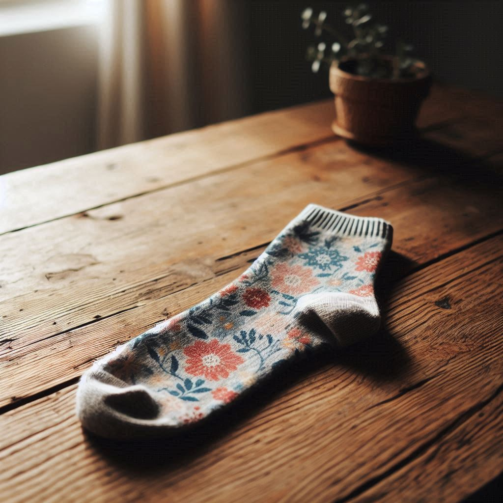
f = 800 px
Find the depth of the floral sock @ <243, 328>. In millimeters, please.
548 millimetres
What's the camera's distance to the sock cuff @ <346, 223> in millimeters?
636 millimetres
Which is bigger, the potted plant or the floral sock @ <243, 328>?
The floral sock
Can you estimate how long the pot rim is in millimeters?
97 millimetres
